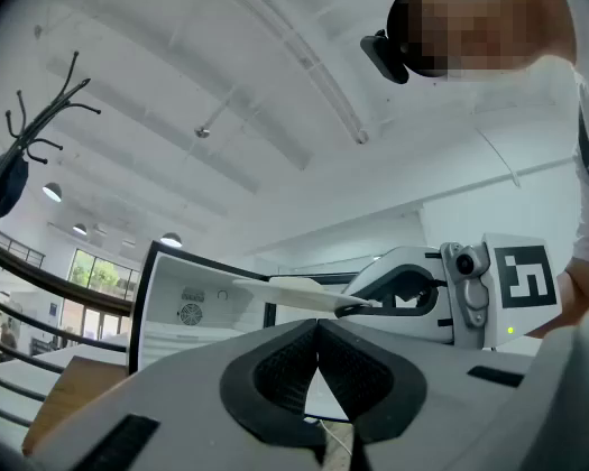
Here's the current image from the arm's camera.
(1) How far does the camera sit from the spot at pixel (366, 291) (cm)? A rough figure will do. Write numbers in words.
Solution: fourteen centimetres
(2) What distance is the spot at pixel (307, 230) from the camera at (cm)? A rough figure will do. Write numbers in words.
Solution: three hundred ten centimetres
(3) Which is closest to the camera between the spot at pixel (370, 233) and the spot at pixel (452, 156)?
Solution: the spot at pixel (452, 156)
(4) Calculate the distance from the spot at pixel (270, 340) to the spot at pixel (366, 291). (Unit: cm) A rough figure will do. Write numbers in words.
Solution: ten centimetres
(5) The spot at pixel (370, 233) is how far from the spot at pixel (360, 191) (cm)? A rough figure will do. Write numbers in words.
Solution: one hundred eight centimetres
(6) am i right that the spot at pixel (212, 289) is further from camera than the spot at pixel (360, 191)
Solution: no
